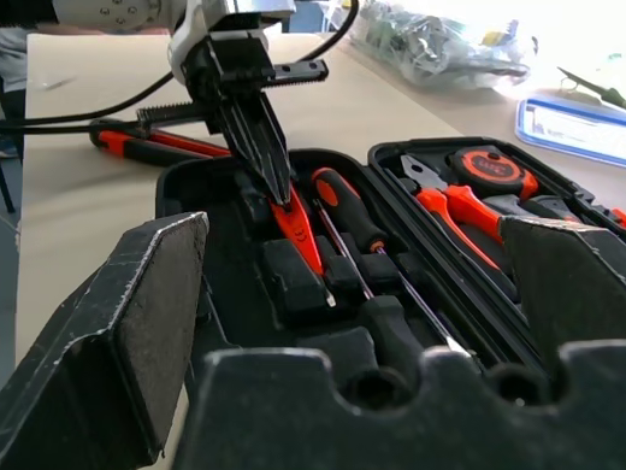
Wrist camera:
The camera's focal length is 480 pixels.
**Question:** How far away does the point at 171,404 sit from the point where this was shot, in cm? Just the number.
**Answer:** 7.6

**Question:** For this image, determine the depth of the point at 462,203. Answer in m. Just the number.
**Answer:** 0.317

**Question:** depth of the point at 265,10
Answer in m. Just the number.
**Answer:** 0.238

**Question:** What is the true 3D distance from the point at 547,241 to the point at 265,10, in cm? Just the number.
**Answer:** 20.5

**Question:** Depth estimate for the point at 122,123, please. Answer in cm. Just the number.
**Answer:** 35.1

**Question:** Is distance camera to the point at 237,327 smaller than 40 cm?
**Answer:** Yes

